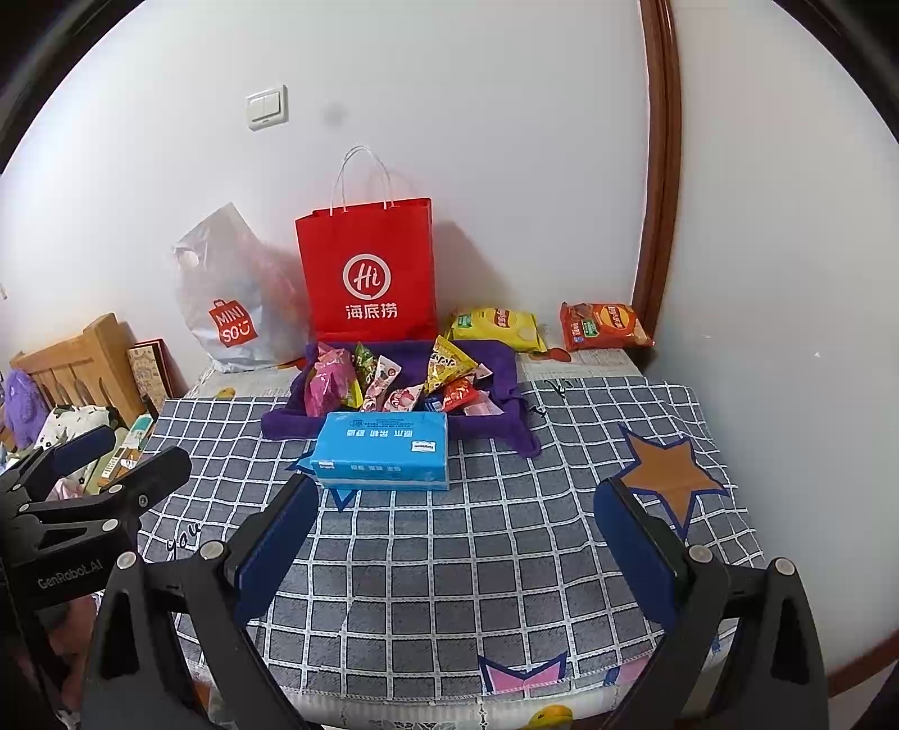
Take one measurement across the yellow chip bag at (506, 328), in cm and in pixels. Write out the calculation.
Physical size ≈ 16.8 cm
Endpoints: (453, 319), (540, 335)
Apparent size = sqrt((540 - 453)^2 + (335 - 319)^2) = 88 px
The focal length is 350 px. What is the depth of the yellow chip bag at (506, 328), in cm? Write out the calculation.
Depth = focal length * physical size / apparent size = 350 * 16.8 / 88 = 66.8 cm
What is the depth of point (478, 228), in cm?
63.7
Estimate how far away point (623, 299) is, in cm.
73.1
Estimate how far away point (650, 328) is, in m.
0.714
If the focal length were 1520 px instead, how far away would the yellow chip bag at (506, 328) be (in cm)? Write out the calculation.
Depth = focal length * physical size / apparent size = 1520 * 16.8 / 88 = 290.2 cm
